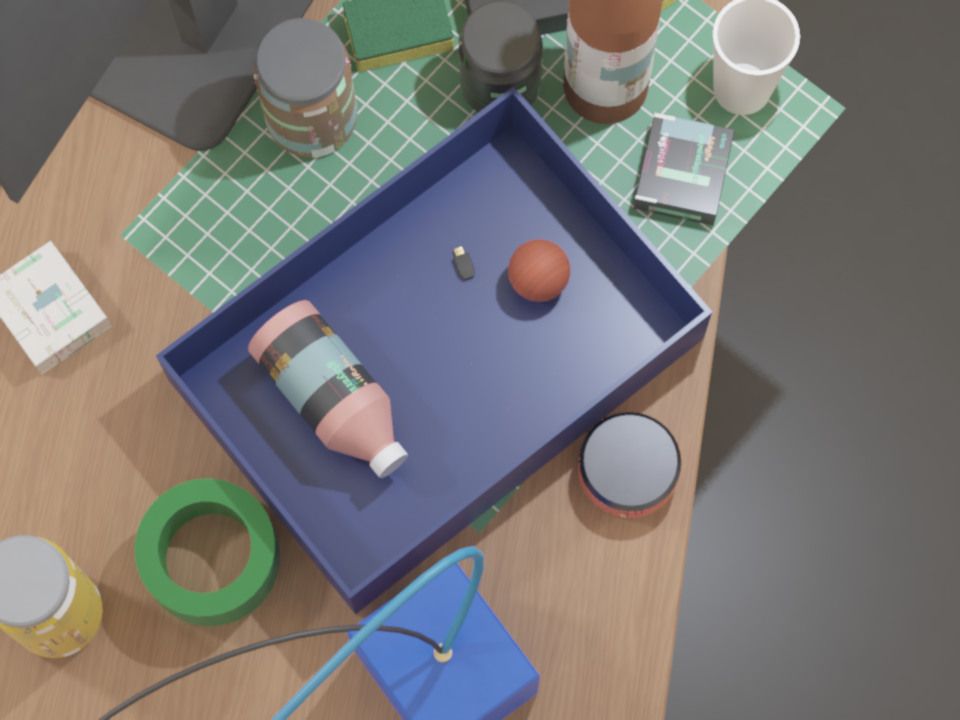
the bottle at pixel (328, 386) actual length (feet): 0.5
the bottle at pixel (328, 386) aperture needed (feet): 0.2
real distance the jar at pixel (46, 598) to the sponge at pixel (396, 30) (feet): 2.0
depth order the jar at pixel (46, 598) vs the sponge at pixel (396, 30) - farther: sponge
